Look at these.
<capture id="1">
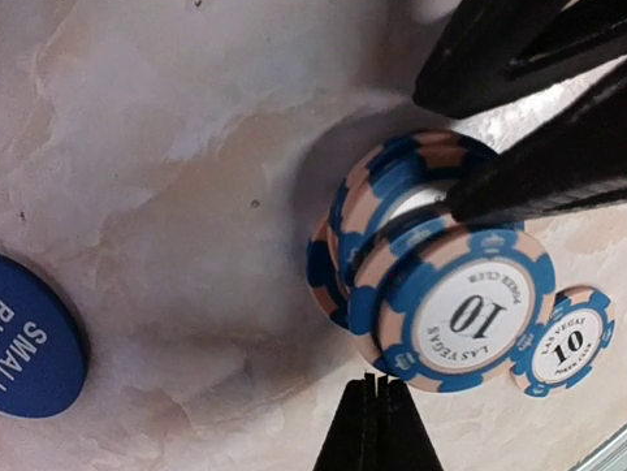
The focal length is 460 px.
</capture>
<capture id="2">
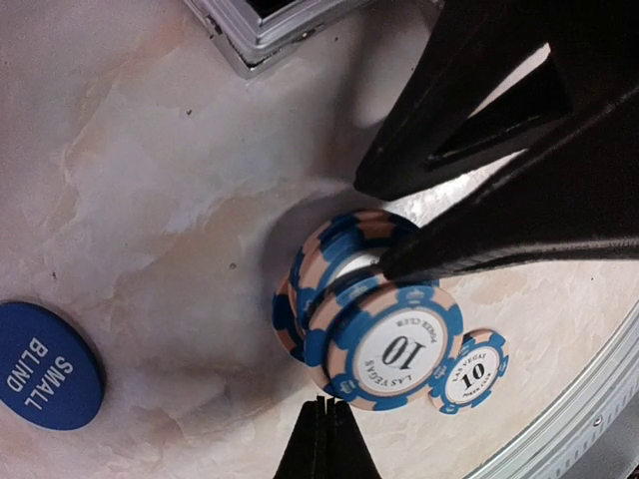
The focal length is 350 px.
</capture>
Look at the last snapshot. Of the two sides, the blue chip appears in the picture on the right.
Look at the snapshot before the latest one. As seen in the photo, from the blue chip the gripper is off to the left.
